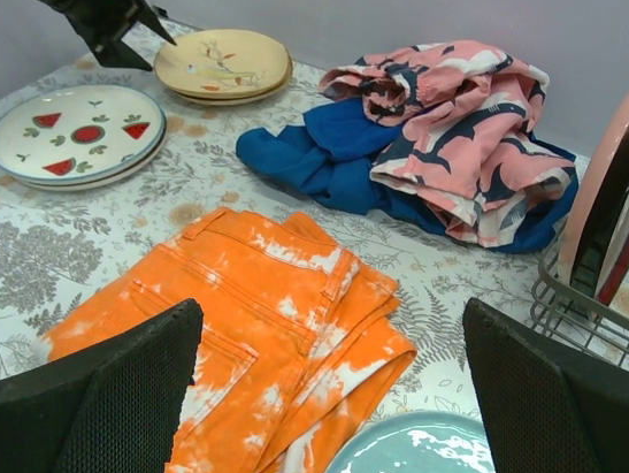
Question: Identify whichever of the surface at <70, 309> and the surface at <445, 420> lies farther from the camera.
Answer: surface at <70, 309>

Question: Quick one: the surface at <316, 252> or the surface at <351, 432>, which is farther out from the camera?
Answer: surface at <316, 252>

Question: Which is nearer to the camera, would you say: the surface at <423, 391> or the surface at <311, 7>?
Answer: surface at <423, 391>

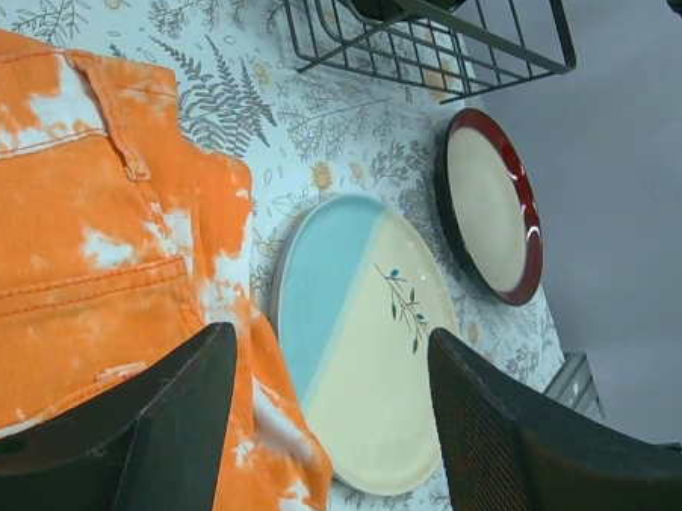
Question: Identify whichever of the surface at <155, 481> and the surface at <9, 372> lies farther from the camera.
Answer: surface at <9, 372>

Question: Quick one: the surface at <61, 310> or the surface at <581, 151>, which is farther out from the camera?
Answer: surface at <581, 151>

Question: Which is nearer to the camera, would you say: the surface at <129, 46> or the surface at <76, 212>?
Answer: surface at <76, 212>

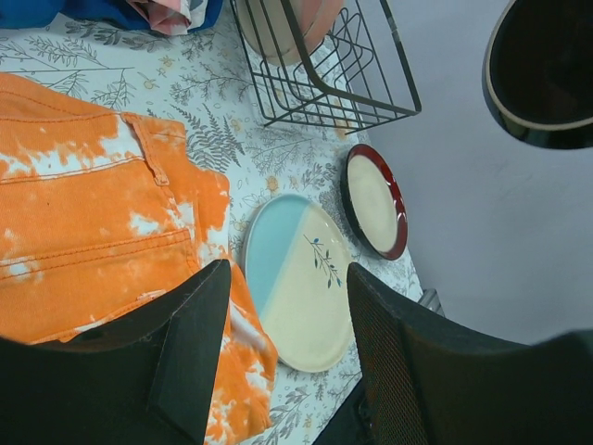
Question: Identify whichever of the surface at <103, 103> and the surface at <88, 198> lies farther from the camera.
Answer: surface at <103, 103>

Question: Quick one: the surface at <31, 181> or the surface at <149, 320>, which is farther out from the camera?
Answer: surface at <31, 181>

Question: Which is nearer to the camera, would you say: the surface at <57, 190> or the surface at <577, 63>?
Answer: surface at <57, 190>

